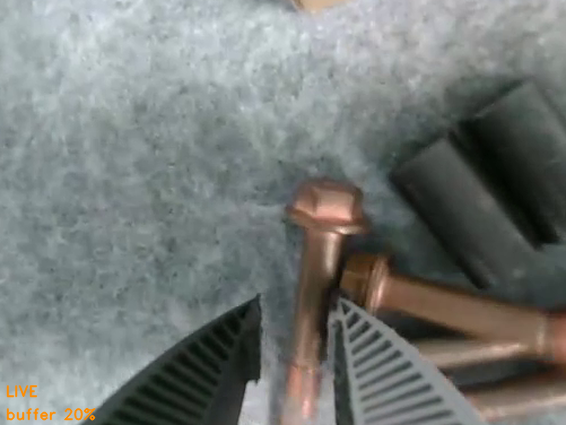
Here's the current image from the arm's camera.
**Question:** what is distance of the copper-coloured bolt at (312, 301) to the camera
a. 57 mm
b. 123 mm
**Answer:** b

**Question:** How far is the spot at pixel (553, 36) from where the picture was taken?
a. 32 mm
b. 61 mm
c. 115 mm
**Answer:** c

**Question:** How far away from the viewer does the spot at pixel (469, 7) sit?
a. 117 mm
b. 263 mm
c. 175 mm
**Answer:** a

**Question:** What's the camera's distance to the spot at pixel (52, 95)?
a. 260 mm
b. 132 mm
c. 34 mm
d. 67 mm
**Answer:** b

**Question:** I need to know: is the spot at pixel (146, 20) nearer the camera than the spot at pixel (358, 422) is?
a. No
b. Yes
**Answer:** a

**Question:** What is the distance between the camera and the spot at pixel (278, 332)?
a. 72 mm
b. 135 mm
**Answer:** b

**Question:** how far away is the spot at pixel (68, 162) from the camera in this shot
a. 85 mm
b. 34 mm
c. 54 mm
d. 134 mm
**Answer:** d

